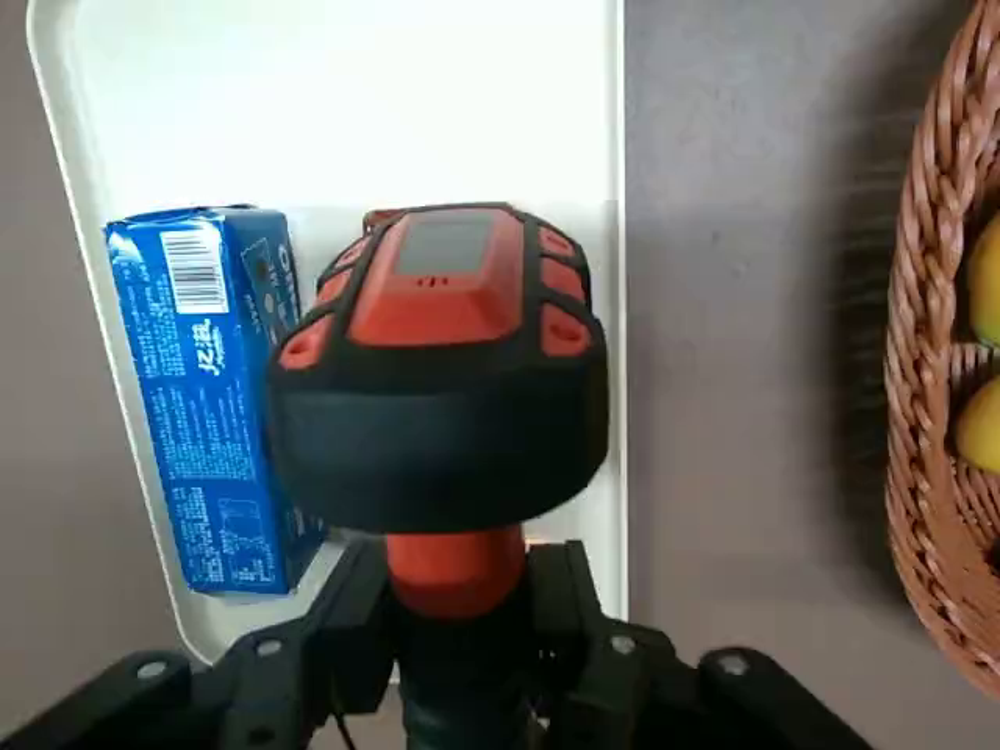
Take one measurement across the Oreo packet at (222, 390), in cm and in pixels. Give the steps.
True span ~ 17.5 cm
Opposite edges: (191, 208), (258, 593)
Span in pixels = sqrt((258 - 191)**2 + (593 - 208)**2) = 391 px
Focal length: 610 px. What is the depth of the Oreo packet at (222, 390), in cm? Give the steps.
Distance from the camera = focal length * true span / span in pixels = 610 * 17.5 / 391 = 27.3 cm
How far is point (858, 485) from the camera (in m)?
0.292
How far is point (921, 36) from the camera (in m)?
0.237
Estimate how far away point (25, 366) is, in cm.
33.4
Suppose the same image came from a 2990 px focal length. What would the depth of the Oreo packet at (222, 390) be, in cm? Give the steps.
Distance from the camera = focal length * true span / span in pixels = 2990 * 17.5 / 391 = 133.8 cm
